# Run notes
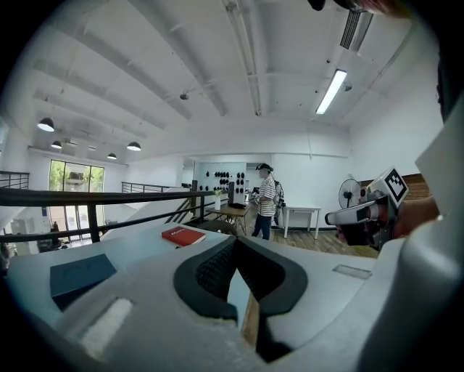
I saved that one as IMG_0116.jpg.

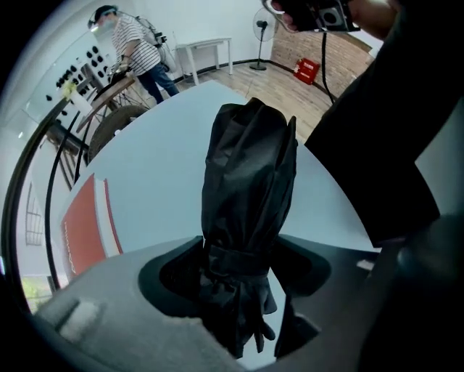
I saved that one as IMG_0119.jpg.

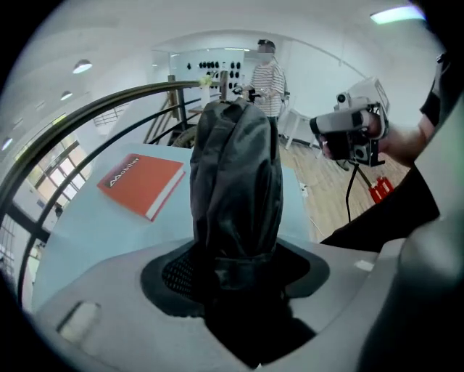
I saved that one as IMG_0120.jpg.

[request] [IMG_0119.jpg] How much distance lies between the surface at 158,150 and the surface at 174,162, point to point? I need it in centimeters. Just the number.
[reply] 5
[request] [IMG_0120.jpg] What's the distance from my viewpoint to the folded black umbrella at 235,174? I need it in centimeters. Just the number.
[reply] 9
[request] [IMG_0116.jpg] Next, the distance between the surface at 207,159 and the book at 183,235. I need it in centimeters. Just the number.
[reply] 509
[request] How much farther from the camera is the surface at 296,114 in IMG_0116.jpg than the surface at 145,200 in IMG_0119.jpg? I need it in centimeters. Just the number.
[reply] 277
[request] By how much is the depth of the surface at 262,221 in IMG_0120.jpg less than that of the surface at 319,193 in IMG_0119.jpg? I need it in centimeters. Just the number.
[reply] 6
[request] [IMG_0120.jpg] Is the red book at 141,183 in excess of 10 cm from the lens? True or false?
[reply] true
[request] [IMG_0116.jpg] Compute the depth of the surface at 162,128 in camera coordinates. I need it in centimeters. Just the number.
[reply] 415
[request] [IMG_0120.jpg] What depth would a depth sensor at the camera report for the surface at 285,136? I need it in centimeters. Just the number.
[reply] 236
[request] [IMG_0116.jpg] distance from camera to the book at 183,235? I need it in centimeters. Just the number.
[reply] 63
